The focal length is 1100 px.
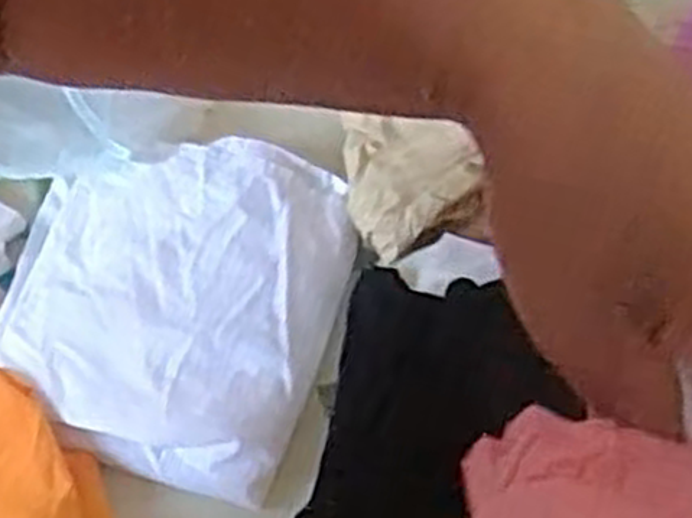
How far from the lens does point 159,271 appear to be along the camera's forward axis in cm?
60.7

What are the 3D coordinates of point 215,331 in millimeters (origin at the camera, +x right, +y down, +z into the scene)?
(-70, 39, 588)

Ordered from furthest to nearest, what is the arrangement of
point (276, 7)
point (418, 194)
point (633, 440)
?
point (418, 194)
point (276, 7)
point (633, 440)

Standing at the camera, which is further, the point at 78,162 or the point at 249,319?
the point at 78,162

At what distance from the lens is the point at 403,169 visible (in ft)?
2.107

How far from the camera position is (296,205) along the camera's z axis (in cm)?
64.4

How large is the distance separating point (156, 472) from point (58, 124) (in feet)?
0.770

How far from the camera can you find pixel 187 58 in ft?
1.048

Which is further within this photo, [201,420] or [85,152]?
[85,152]

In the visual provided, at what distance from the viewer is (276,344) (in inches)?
23.06

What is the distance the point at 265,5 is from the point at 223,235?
329 millimetres

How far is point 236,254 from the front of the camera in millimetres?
614

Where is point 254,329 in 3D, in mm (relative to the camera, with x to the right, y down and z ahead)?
(-49, 38, 590)

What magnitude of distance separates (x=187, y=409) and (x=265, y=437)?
1.68 inches

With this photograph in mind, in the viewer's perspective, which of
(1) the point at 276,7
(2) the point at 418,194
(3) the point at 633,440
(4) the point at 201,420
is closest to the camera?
(3) the point at 633,440

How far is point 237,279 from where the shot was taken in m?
0.607

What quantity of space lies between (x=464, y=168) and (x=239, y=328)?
6.19 inches

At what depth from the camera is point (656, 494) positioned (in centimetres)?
23.5

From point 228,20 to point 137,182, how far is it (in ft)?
1.147

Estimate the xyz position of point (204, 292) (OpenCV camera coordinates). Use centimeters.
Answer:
(-7.7, 1.8, 60.1)

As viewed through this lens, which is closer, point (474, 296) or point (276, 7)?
point (276, 7)

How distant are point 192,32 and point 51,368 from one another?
30.5cm

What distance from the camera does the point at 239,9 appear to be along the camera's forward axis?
0.997 feet
